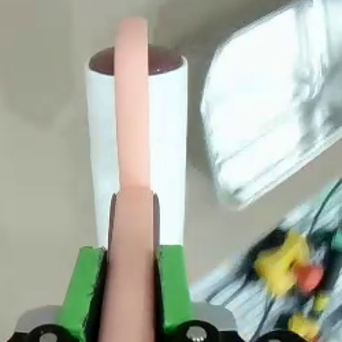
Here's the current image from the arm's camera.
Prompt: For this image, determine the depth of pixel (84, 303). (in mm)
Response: Maybe 122 mm.

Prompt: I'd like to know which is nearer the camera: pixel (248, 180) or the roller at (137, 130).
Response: the roller at (137, 130)

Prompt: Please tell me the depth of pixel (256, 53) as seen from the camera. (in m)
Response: Close to 0.401 m.

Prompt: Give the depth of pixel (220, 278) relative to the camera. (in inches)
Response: That's 29.6 in.

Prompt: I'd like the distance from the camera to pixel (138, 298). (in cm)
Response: I'd estimate 13.1 cm.

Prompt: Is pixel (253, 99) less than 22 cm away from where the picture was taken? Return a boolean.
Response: false

